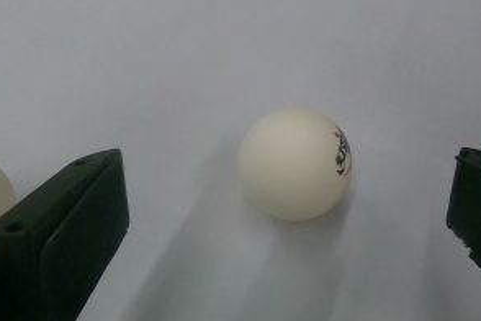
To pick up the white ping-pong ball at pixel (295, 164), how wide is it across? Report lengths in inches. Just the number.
1.4
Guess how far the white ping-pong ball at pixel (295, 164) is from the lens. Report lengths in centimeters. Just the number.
11.0
